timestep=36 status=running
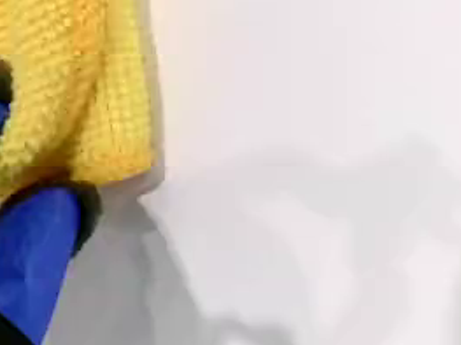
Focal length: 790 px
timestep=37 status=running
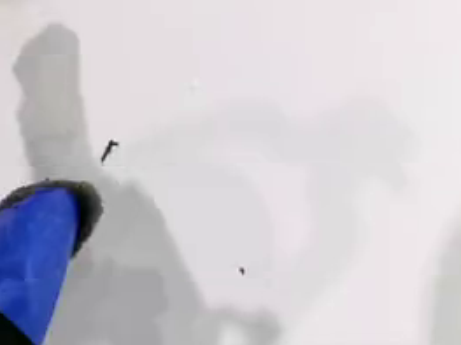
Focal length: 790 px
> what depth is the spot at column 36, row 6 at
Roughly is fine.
187 millimetres
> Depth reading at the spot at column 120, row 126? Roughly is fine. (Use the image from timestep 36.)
140 millimetres
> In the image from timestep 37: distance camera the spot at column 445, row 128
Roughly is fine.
149 millimetres
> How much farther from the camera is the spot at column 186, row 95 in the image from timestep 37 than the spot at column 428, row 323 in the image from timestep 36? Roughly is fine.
24 millimetres
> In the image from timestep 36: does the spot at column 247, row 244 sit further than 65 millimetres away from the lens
yes
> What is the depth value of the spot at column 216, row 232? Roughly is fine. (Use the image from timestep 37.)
173 millimetres
